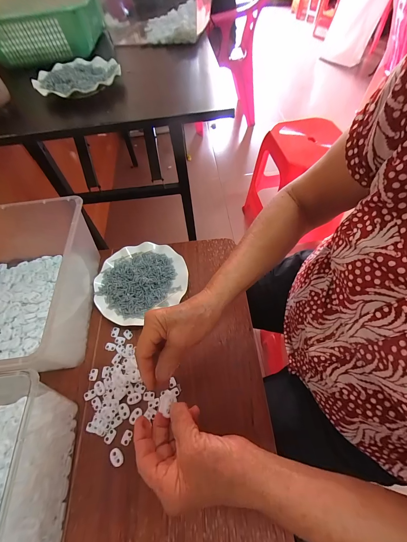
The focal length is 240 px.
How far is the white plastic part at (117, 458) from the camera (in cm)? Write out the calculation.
Edge pixels: (116, 447), (116, 467)
True span ≈ 2.9 cm
Span in pixels = 467 - 447 = 20 px
Distance = focal length · true span / span in pixels = 240 · 2.9 / 20 = 34.8 cm
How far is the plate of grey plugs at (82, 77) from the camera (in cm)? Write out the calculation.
Edge pixels: (31, 83), (121, 73)
True span ≈ 20.0 cm
Span in pixels = √((121 - 31)² + (83 - 73)²) = 91 px
Distance = focal length · true span / span in pixels = 240 · 20.0 / 91 = 52.7 cm
